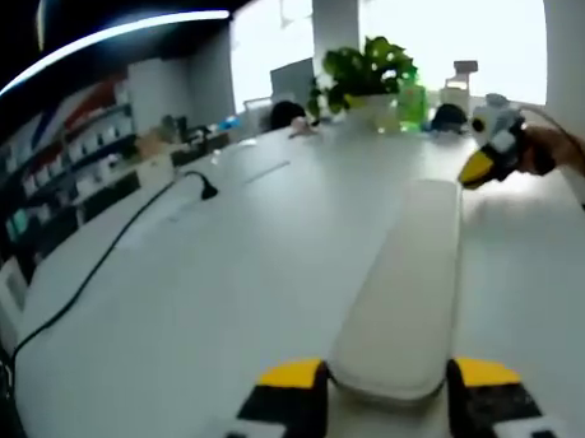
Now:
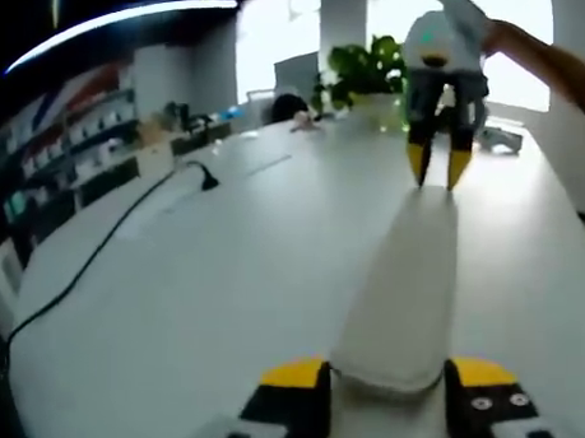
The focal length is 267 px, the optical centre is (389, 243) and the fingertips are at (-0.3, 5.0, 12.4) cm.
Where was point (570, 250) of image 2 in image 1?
[576, 243]
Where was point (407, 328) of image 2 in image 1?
[409, 327]
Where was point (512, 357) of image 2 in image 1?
[520, 354]
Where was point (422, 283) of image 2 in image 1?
[424, 280]
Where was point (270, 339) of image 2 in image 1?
[269, 340]
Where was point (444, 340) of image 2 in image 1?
[446, 340]
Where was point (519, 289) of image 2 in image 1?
[525, 284]
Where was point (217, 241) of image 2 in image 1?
[216, 248]
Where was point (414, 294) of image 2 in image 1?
[416, 292]
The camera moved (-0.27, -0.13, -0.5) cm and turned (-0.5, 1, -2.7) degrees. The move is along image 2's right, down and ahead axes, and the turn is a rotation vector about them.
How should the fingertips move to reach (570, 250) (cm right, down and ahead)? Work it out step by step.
In image 1: (576, 243)
Lens distortion: too large to triangulate
Estimated depth ≈ 24.9 cm
Right of the camera ≈ 20.2 cm
Down from the camera ≈ 0.8 cm
Offset = (right, down, depth) − fingertips = (20.2, 0.8, 24.9) − (-0.3, 5.0, 12.4) = (20.5, -4.2, 12.5) cm
Between the fingers? no
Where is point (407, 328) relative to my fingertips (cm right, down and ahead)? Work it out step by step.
In image 1: (409, 327)
Lens distortion: small
Corrected for the turn = (409, 327) rotated by (0.5, -1, 2.7) degrees = (400, 325)
Disparity in x = 400 − 407 = -7 px, too small to triangulate
Estimated depth ≈ 13.4 cm
Right of the camera ≈ 1.0 cm
Down from the camera ≈ 4.5 cm
Offset = (right, down, depth) − fingertips = (1.0, 4.5, 13.4) − (-0.3, 5.0, 12.4) = (1.3, -0.5, 1.0) cm
Between the fingers? maybe
